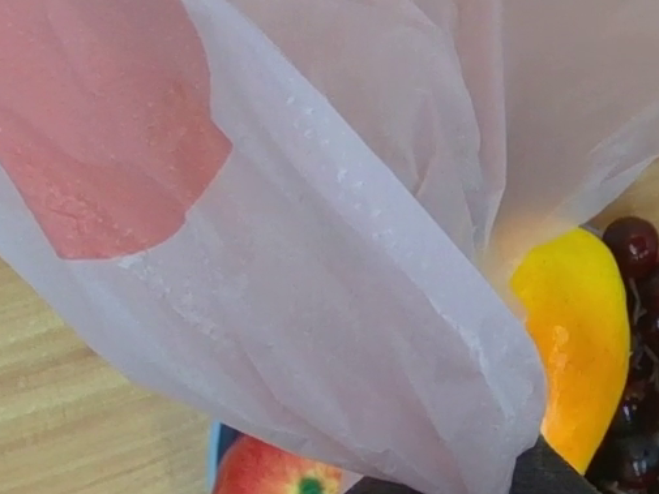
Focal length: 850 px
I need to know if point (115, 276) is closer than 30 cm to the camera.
Yes
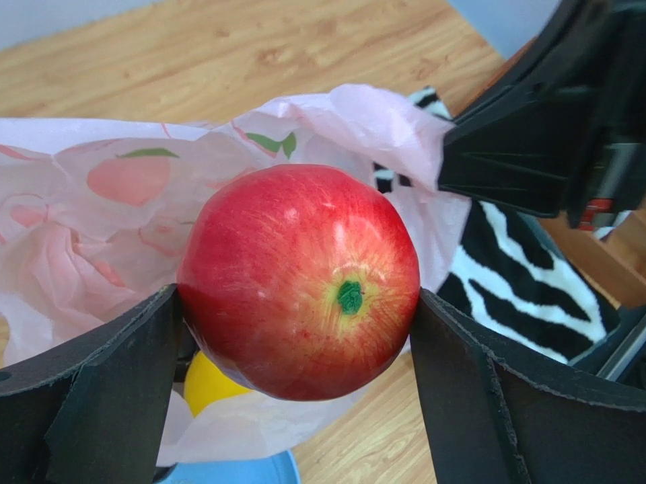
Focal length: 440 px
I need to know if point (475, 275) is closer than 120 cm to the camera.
Yes
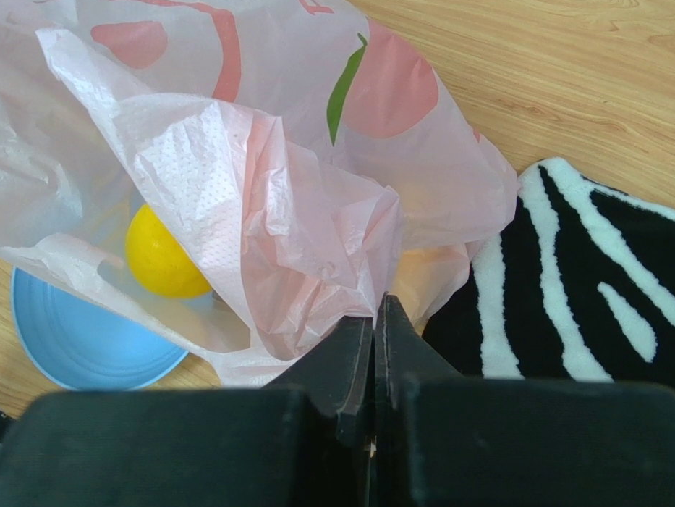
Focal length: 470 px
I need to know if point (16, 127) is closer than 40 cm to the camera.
Yes
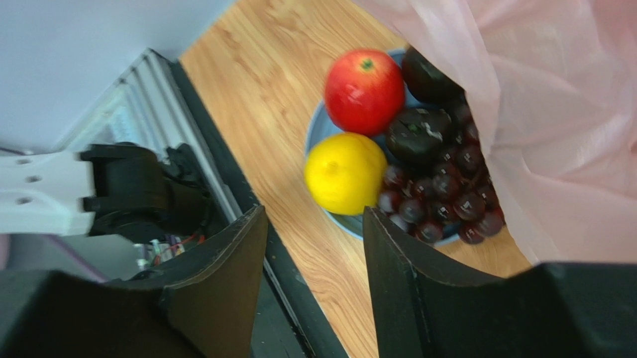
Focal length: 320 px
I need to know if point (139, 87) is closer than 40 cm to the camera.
No
